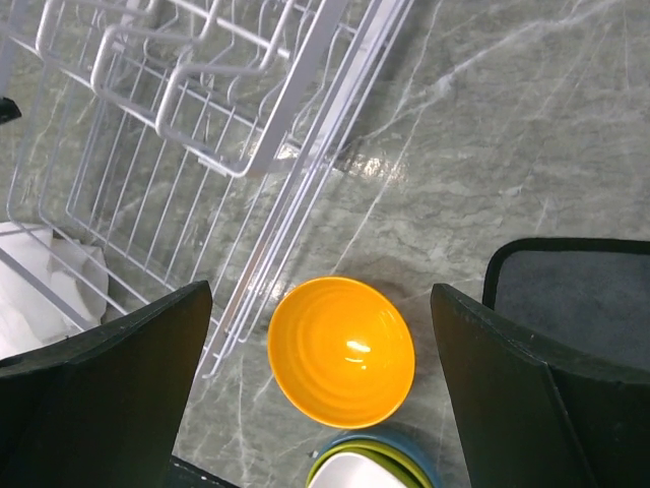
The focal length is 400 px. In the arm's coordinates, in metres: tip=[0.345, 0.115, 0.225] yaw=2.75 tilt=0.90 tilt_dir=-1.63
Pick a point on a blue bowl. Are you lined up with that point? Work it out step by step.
Blue bowl: at (396, 439)
Going straight down, the gripper lands at: (420, 253)
Offset right in the image ≈ -0.012 m
Offset up in the image ≈ -0.151 m
Image right, in the arm's axes = (cos(yaw), sin(yaw)) = (cos(2.75), sin(2.75)) = (-0.924, 0.382)
Image up, in the arm's axes = (-sin(yaw), cos(yaw)) = (-0.382, -0.924)
Move = offset right · image right + offset up · image up = -0.012 · (-0.924, 0.382) + (-0.151) · (-0.382, -0.924) = (0.069, 0.135) m
New position = tip + move = (0.345, 0.115) + (0.069, 0.135) = (0.414, 0.250) m
Length of the move = √(0.069² + 0.135²) = 0.152 m
Lined up (within 0.02 m)? 0.152 ≥ 0.02, so no
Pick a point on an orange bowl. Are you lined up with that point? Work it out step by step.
Orange bowl: at (341, 353)
Going straight down, the gripper lands at: (420, 253)
Offset right in the image ≈ -0.068 m
Offset up in the image ≈ -0.092 m
Image right, in the arm's axes = (cos(yaw), sin(yaw)) = (cos(2.75), sin(2.75)) = (-0.924, 0.382)
Image up, in the arm's axes = (-sin(yaw), cos(yaw)) = (-0.382, -0.924)
Move = offset right · image right + offset up · image up = -0.068 · (-0.924, 0.382) + (-0.092) · (-0.382, -0.924) = (0.098, 0.059) m
New position = tip + move = (0.345, 0.115) + (0.098, 0.059) = (0.443, 0.174) m
Length of the move = √(0.098² + 0.059²) = 0.114 m
Lined up (within 0.02 m)? 0.114 ≥ 0.02, so no
